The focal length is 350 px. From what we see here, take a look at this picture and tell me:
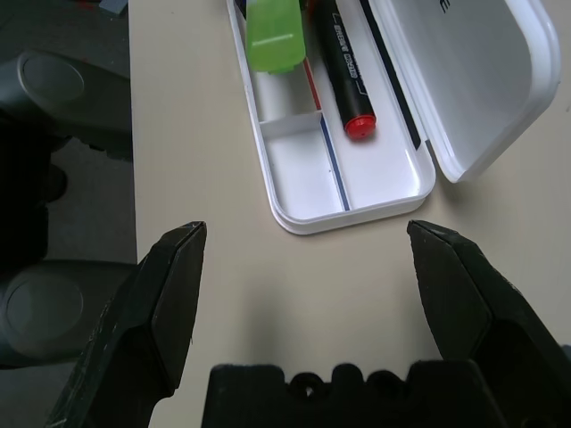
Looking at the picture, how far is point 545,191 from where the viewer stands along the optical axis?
0.185 metres

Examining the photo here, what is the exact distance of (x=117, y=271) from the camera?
360 mm

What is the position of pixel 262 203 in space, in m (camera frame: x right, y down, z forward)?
(-0.010, -0.005, 0.197)

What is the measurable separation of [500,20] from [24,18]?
168.1 centimetres

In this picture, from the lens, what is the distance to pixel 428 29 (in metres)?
0.168

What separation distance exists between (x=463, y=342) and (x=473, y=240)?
11.1 cm

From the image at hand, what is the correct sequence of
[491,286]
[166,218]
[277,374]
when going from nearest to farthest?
[277,374]
[491,286]
[166,218]

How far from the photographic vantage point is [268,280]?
0.182 meters

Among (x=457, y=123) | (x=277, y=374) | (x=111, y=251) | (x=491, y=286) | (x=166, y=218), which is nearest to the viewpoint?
(x=277, y=374)

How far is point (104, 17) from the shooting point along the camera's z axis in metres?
1.262

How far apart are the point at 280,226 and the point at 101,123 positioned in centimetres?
31.0

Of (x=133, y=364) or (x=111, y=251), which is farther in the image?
(x=111, y=251)

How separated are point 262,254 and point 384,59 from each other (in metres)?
0.140

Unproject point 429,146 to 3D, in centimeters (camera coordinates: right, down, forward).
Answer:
(8.1, -3.6, 19.1)

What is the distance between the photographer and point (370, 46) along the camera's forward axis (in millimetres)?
221

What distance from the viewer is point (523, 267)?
0.570 ft

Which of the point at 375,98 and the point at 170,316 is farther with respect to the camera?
the point at 375,98

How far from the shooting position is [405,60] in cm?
19.7

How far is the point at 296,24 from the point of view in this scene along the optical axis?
155mm

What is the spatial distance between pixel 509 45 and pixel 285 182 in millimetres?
118

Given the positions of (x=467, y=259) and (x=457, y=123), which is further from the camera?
(x=457, y=123)

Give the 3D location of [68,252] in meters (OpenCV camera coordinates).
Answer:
(-0.587, 0.109, 0.964)

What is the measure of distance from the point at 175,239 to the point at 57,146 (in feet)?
1.219
